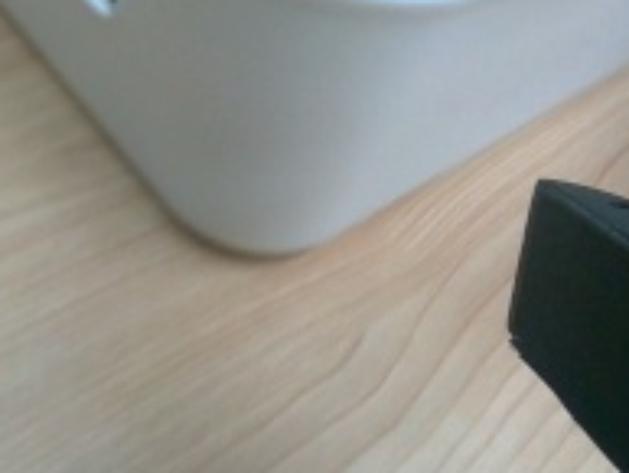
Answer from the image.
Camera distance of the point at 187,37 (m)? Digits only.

0.143

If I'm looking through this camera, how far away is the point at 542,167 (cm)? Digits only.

24.6

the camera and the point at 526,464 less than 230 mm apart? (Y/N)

Y

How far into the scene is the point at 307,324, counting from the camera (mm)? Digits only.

188

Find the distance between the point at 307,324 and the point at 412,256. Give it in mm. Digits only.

41

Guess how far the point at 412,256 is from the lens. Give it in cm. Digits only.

21.1

